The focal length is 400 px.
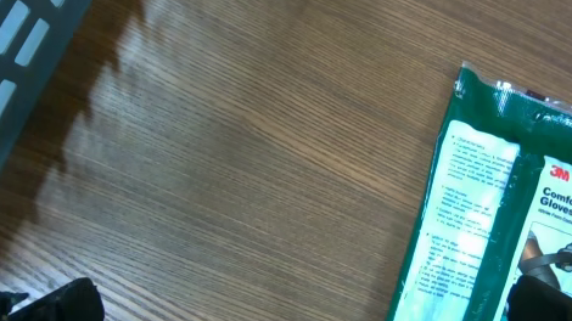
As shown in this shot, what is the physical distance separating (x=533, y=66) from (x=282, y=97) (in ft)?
0.616

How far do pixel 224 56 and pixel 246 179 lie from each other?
8.4 centimetres

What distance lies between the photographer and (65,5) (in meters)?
0.225

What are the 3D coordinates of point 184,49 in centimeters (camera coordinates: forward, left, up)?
(26.8, 6.7, 7.4)

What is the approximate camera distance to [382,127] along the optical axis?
271 millimetres

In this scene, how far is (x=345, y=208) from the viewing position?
266 millimetres

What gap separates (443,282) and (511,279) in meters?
0.048

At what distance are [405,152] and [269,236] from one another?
0.110m

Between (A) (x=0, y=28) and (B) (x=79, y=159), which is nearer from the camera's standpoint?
(A) (x=0, y=28)

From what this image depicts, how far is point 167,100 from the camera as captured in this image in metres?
0.265

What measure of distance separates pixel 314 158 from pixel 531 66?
0.579 feet

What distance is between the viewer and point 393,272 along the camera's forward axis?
265 mm

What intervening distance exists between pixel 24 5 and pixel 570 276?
14.12 inches

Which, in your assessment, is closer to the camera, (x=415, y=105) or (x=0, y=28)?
(x=0, y=28)

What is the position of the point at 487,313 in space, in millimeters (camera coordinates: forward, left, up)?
(256, -135, -102)

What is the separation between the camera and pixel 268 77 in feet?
0.884

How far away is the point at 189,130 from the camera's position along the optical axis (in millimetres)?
264

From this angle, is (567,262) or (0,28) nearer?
(0,28)

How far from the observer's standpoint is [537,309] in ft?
0.251

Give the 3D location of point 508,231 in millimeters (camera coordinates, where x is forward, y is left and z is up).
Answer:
(258, -151, -48)

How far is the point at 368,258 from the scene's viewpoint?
10.43 inches
